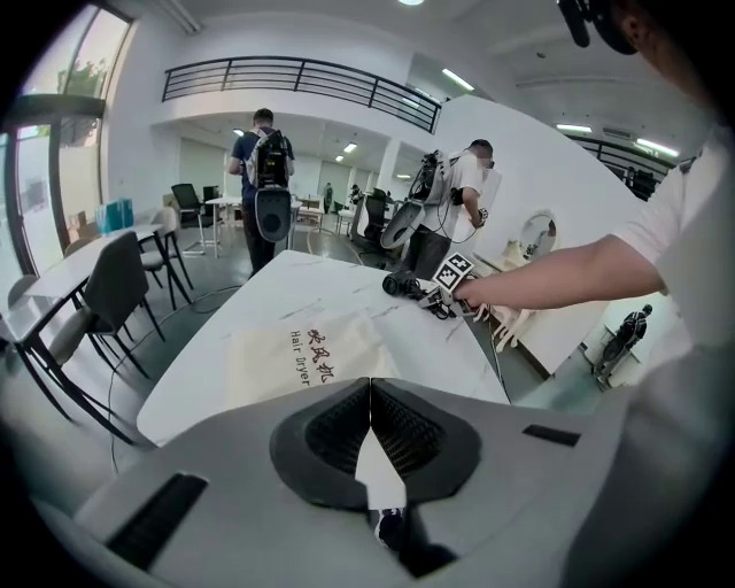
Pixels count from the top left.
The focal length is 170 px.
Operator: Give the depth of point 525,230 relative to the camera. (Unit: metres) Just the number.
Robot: 1.685
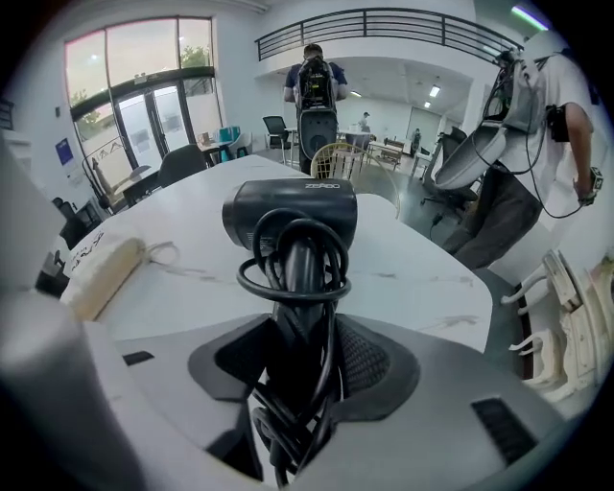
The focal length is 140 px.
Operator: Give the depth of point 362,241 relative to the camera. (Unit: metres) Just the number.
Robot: 0.189
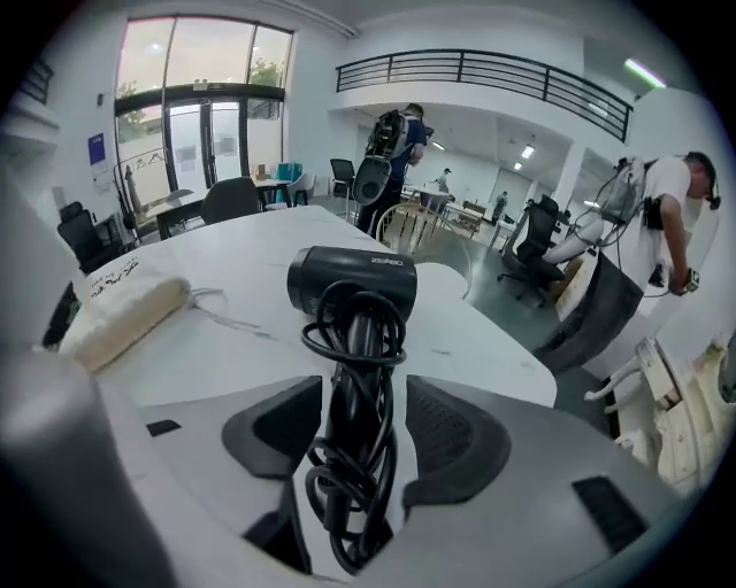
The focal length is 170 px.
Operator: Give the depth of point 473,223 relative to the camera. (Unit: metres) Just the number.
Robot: 3.763
